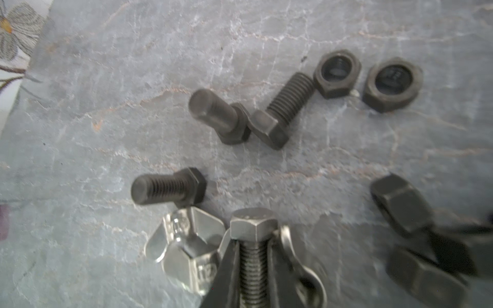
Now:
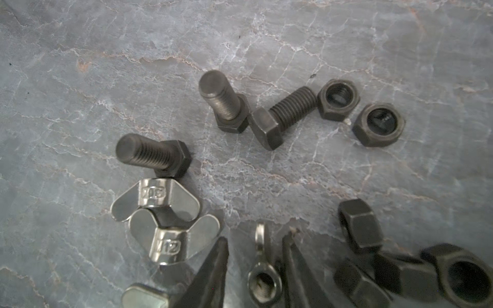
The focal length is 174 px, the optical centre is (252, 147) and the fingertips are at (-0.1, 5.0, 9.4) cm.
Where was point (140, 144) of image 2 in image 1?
[151, 183]
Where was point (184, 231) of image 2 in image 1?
[215, 251]
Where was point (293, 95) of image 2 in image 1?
[288, 86]
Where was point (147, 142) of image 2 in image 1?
[157, 179]
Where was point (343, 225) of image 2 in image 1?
[381, 208]
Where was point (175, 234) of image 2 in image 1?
[208, 259]
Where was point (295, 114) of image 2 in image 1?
[294, 105]
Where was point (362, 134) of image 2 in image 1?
[374, 101]
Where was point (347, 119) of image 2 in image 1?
[354, 91]
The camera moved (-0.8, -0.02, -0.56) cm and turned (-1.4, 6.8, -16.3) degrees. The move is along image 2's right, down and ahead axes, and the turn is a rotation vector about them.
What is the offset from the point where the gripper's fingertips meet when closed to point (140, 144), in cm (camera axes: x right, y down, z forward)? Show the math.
Match in image 1: (151, 183)
Lens distortion: small
Corrected for the turn = (151, 183) rotated by (1.4, -6.8, 16.3) degrees = (116, 146)
Shift in x = 116 − 140 = -24 px
Pixels from centre = 116 − 252 = -136 px
Depth = (focal length × move right − pixels from centre × move ahead) / shift = (174 × (-0.8) − (-136) × (-0.56)) / (-24) = (-139.2 − 76.16) / (-24) = -215.36 / (-24) = 9.0 cm
Right of the camera = (x − centre x) × depth / focal length = (140 − 252) × 9.0 / 174 = -5.8 cm
Down from the camera = (y − centre y) × depth / focal length = (144 − 147) × 9.0 / 174 = -0.2 cm
From the fingertips = (right, down, depth) − fingertips = (-5.8, -0.2, 9.0) − (-0.1, 5.0, 9.4) = (-5.7, -5.2, -0.4) cm
If I closed now, would that point be between the fingertips? no
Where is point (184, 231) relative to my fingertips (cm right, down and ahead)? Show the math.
Match in image 1: (215, 251)
Lens distortion: small, but non-square pixels can throw off triangulation
Depth ≈ 10.4 cm
Right of the camera ≈ -4.1 cm
Down from the camera ≈ 4.7 cm
From the fingertips = (right, down, depth) − fingertips = (-4.1, 4.7, 10.4) − (-0.1, 5.0, 9.4) = (-4.0, -0.3, 1.0) cm
If I closed now, would that point be between the fingertips? maybe
